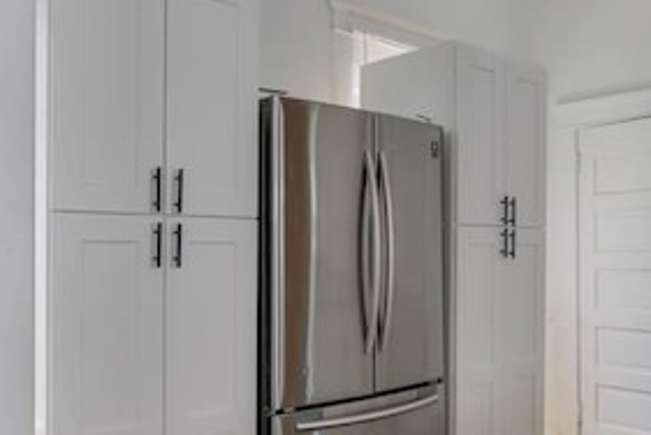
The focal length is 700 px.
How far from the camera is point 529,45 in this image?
485 centimetres

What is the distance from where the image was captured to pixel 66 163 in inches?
81.1

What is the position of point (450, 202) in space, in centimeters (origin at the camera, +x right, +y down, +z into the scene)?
(56, -6, 310)

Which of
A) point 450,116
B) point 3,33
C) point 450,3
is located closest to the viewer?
point 3,33

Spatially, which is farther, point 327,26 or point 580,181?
point 580,181

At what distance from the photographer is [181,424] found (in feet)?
7.34

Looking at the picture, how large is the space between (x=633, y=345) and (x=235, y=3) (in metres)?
3.15

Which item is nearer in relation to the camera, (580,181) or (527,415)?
(527,415)

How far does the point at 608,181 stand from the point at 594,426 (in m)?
1.57

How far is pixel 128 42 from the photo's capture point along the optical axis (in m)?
2.21

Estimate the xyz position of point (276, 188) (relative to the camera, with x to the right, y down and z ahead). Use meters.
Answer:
(-0.16, -0.10, 2.47)

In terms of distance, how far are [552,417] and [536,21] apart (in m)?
2.70

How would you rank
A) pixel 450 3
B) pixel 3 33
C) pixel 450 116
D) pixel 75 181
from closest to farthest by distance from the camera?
pixel 3 33
pixel 75 181
pixel 450 116
pixel 450 3

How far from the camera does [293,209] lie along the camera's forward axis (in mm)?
2484

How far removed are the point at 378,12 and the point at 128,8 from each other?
1868 mm

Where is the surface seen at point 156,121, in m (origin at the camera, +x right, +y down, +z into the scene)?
(-0.52, -0.29, 2.25)

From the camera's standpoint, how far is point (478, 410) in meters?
3.13

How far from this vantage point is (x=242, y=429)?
2.38 m

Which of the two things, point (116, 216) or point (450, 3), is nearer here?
point (116, 216)

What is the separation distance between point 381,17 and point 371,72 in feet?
1.42

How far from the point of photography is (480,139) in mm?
3200

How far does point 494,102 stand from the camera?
3.28 metres

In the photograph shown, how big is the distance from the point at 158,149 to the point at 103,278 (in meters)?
0.44
